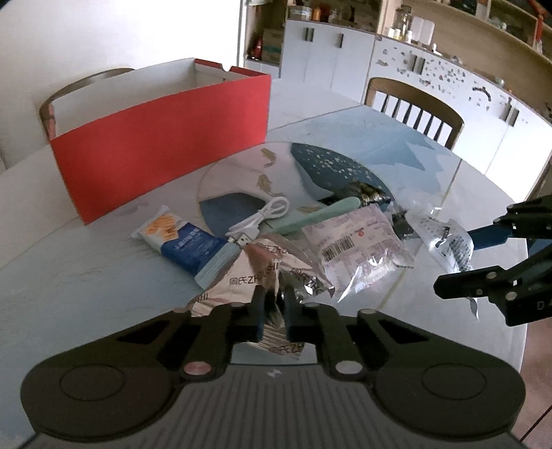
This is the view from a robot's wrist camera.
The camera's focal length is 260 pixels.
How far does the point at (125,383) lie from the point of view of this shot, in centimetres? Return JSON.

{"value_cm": 5}

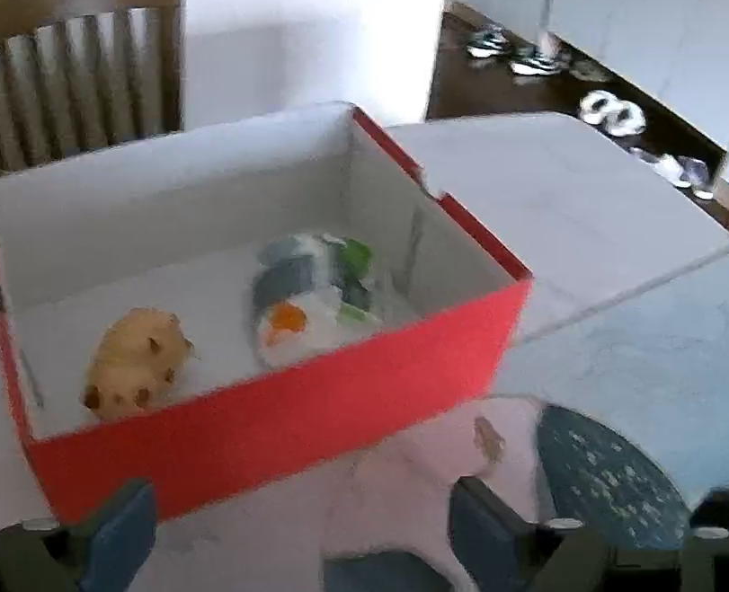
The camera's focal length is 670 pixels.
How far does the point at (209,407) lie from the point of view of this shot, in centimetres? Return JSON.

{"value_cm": 29}

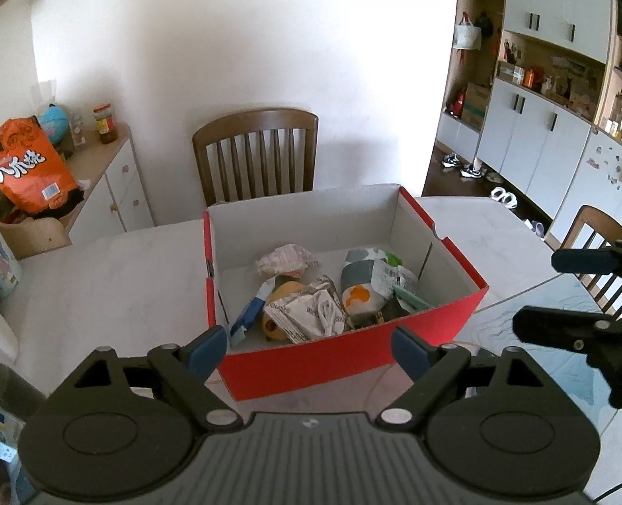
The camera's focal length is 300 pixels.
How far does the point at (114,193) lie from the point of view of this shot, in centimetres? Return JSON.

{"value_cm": 73}

